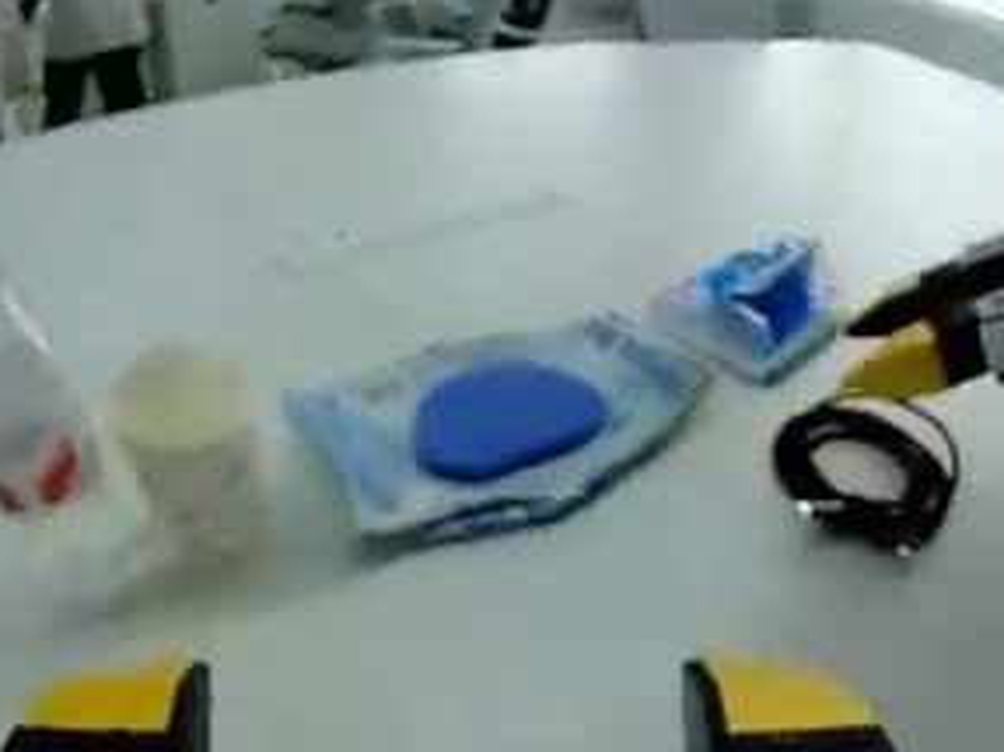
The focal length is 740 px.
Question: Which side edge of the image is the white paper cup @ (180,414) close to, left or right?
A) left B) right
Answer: A)

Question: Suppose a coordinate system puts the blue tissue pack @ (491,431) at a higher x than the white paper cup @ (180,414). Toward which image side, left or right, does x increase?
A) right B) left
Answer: A)

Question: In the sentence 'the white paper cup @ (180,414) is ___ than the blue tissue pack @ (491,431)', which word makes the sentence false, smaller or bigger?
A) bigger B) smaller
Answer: A)

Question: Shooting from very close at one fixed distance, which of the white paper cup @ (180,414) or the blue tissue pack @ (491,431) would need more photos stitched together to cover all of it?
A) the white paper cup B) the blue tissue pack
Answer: B)

